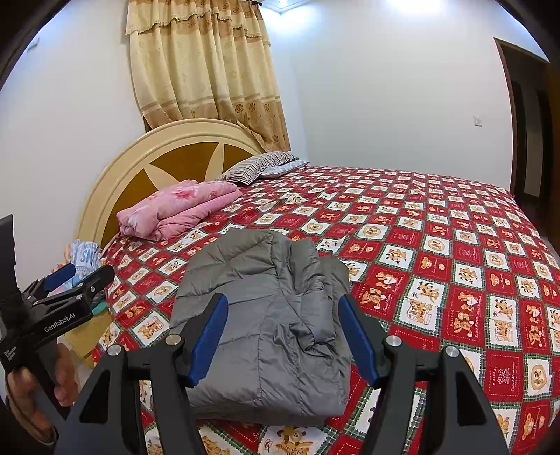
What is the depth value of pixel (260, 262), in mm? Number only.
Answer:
360
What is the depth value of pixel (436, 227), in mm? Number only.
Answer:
539
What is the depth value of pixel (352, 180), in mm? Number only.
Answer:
1126
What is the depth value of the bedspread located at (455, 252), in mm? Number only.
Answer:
426
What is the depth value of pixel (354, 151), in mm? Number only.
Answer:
2198
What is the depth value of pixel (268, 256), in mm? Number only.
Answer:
363
